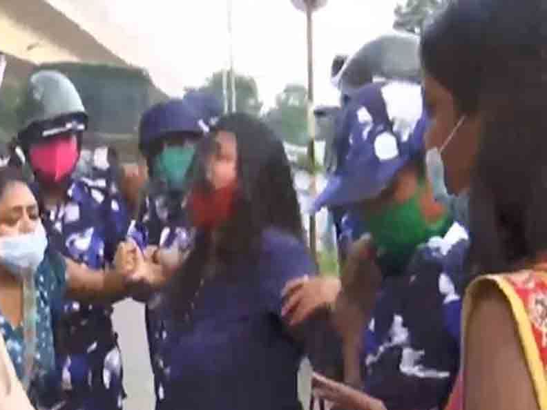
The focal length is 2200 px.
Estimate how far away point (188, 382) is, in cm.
375.1
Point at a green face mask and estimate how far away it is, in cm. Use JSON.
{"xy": [402, 232], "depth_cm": 337.1}
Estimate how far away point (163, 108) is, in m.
3.562
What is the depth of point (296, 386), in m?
3.663
